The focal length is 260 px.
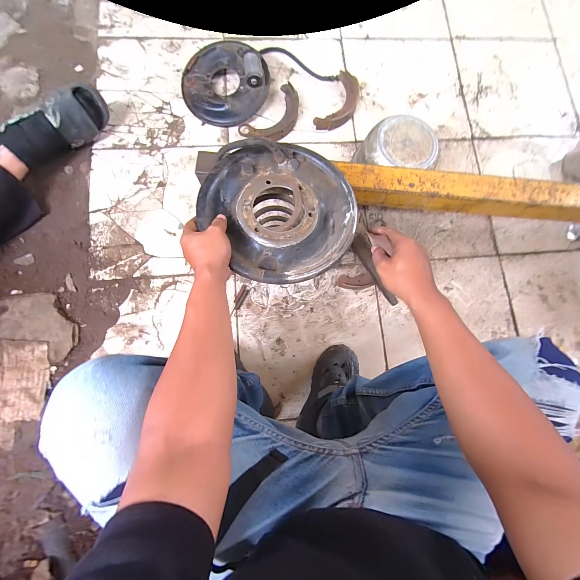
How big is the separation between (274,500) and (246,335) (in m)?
0.43

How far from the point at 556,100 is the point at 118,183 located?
4.808 feet

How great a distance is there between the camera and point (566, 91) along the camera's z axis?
89.6 cm

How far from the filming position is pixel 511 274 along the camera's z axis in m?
0.79

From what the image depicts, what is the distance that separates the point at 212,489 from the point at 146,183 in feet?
2.64

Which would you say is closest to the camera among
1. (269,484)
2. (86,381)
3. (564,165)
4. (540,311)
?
(86,381)

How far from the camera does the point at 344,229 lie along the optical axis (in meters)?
0.44

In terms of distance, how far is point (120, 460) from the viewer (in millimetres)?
243

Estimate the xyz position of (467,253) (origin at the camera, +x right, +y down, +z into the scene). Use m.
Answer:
(0.541, -0.111, 0.788)

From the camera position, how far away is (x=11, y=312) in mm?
656

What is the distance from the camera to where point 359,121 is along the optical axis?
2.743ft

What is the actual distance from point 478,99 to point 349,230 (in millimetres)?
880

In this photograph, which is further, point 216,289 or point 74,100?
point 74,100

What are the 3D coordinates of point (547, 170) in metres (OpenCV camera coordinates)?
(0.848, -0.393, 0.851)

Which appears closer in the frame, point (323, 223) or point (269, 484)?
point (269, 484)

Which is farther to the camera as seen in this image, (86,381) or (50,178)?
(50,178)

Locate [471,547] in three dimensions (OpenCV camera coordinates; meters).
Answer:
(0.227, 0.322, 0.323)

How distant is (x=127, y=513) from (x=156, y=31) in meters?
1.22

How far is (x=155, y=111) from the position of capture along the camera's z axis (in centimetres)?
79.2

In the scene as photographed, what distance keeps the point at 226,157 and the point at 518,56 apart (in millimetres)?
1171

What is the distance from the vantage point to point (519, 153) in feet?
2.80

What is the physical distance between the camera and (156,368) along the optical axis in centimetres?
30.5

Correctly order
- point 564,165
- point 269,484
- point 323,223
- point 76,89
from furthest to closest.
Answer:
point 564,165 → point 76,89 → point 323,223 → point 269,484
